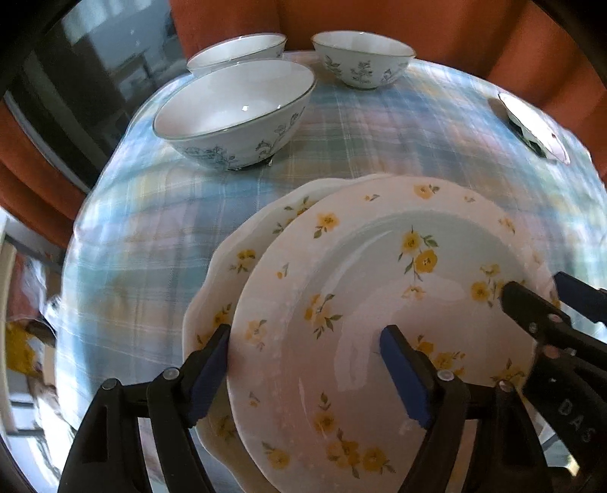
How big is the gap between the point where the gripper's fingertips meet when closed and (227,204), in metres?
0.111

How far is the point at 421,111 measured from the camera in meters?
0.215

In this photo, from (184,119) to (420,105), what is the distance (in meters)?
0.269

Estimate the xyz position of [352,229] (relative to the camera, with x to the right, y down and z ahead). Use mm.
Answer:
(22, -16, 106)

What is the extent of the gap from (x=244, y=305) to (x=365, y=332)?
0.206 feet

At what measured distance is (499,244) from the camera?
0.102m

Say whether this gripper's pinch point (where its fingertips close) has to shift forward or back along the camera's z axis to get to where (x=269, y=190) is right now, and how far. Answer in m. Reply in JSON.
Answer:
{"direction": "forward", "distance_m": 0.044}

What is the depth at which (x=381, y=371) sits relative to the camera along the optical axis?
0.363 feet

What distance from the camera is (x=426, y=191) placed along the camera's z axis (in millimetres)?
110

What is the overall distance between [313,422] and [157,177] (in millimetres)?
246

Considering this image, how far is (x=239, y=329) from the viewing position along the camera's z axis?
0.095 metres

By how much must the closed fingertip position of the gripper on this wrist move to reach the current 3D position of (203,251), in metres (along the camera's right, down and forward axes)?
(-0.075, -0.045, 0.029)

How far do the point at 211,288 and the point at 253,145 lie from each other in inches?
3.56

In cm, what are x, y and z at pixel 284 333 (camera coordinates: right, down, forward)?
(-0.9, 2.9, 9.6)

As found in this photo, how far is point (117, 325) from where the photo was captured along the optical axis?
0.142m

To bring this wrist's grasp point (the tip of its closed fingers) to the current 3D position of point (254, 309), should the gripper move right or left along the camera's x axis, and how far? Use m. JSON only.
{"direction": "left", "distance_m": 0.022}

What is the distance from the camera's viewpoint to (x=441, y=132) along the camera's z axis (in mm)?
200

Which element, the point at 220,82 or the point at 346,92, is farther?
the point at 346,92

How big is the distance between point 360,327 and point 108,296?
206mm

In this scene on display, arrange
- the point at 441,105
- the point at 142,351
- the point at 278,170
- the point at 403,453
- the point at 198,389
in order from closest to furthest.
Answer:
the point at 198,389
the point at 403,453
the point at 142,351
the point at 278,170
the point at 441,105

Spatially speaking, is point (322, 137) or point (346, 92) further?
point (346, 92)

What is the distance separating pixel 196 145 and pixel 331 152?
117mm

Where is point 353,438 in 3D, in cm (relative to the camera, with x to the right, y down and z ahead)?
(2.5, 9.1, 9.6)

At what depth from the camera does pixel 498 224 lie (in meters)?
0.104

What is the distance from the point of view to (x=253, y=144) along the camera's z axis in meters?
0.130

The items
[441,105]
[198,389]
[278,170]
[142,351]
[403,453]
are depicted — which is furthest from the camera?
[441,105]

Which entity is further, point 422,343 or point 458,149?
point 458,149
